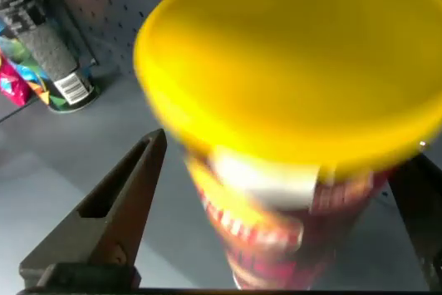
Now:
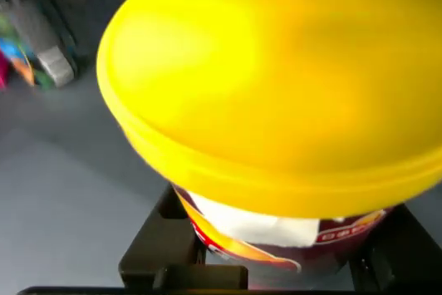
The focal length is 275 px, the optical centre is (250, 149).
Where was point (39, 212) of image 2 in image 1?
[33, 248]
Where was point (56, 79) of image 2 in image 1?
[71, 101]
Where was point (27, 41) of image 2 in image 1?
[42, 63]
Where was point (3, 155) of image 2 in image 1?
[10, 181]
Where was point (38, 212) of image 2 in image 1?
[32, 248]
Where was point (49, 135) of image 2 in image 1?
[57, 160]
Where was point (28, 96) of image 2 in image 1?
[44, 117]
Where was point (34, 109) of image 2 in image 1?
[47, 131]
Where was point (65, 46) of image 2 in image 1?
[80, 67]
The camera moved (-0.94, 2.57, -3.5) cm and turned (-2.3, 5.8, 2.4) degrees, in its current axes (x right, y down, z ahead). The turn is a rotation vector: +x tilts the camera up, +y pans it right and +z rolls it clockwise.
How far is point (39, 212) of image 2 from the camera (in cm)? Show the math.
Match in image 1: (33, 248)
Lens distortion: small
Without the rotation = (33, 248) rotated by (2.3, -5.8, -2.4) degrees = (-8, 254)
Parallax in x = -8 - 39 = -47 px
Pixels from centre = -8 - 250 = -258 px
Depth = (focal length × move right - pixels from centre × move ahead) / parallax = (275 × (-0.94) - (-258) × (-3.5)) / (-47) = (-258.5 - 903) / (-47) = -1161.5 / (-47) = 24.7 cm
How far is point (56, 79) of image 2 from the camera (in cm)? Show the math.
Match in image 1: (71, 101)
Lens distortion: small
Without the rotation = (71, 101) rotated by (2.3, -5.8, -2.4) degrees = (24, 94)
Parallax in x = 24 - 56 = -32 px
Pixels from centre = 24 - 250 = -226 px
Depth = (focal length × move right - pixels from centre × move ahead) / parallax = (275 × (-0.94) - (-226) × (-3.5)) / (-32) = (-258.5 - 791) / (-32) = -1049.5 / (-32) = 32.8 cm
